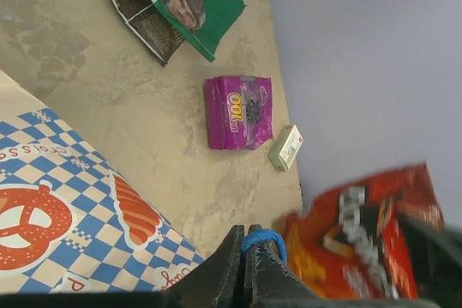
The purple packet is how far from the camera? 0.609 m.
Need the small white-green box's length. 0.118 m.
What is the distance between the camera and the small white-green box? 0.795 m.
